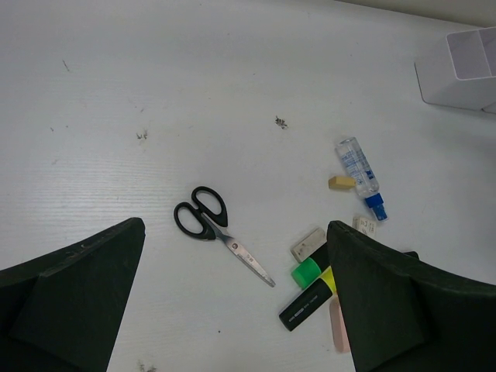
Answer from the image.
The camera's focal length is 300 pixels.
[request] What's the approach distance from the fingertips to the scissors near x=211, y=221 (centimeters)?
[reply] Only counting the approach direction, the scissors near x=211, y=221 is forward of the fingertip plane by 12.9 cm.
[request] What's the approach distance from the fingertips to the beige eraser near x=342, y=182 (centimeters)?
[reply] Only counting the approach direction, the beige eraser near x=342, y=182 is forward of the fingertip plane by 20.1 cm.
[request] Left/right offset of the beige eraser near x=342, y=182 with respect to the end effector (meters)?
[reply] With respect to the gripper tips, the lateral displacement of the beige eraser near x=342, y=182 is 0.143 m to the right.
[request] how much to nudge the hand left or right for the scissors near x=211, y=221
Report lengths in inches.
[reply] The sideways correction needed to align the end effector with the scissors near x=211, y=221 is 1.5 in to the left.
